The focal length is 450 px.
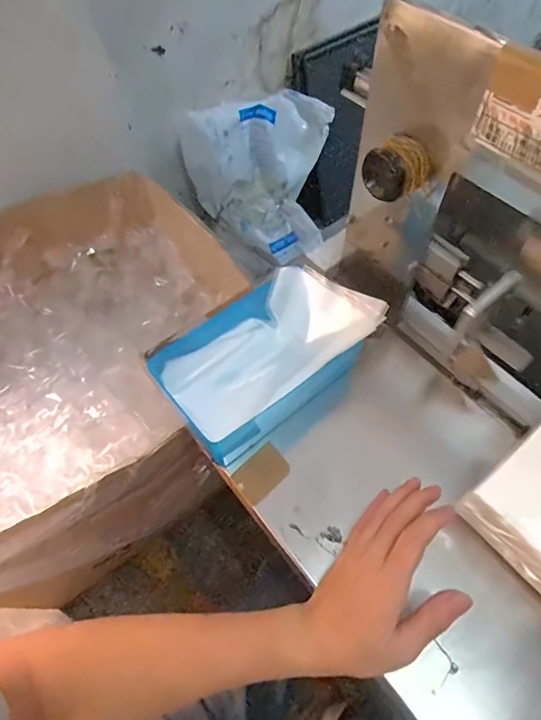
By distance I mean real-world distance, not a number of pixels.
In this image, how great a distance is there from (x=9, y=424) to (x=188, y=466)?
323mm

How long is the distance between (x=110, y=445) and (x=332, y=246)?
0.45 metres

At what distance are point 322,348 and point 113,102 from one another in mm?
808

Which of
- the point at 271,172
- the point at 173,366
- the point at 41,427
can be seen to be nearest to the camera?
the point at 173,366

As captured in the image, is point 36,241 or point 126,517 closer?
point 126,517

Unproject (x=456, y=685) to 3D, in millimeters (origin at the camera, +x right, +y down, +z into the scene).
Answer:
(151, 263, 369)

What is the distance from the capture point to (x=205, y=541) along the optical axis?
81.8cm

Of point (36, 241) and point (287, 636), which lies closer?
point (287, 636)

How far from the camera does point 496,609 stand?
1.271 ft

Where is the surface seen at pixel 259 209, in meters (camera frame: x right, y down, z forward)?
(-0.033, -0.447, 1.338)

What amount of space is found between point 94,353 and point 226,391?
0.42m

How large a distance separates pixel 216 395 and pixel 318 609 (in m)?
0.23

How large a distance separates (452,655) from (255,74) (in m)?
1.43

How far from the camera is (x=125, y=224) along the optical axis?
0.85m

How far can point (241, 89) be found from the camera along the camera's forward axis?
1296 mm

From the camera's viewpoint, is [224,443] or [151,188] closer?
[224,443]

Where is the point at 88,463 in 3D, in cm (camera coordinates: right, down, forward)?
(-28.1, 15.9, 69.6)

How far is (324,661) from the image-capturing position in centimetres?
34.5

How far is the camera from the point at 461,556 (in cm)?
40.6

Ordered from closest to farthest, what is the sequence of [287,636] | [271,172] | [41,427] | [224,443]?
[287,636] < [224,443] < [41,427] < [271,172]

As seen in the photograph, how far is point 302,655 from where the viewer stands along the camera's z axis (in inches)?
13.64

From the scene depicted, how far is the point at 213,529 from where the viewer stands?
0.82m

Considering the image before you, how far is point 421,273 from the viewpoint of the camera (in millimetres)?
512
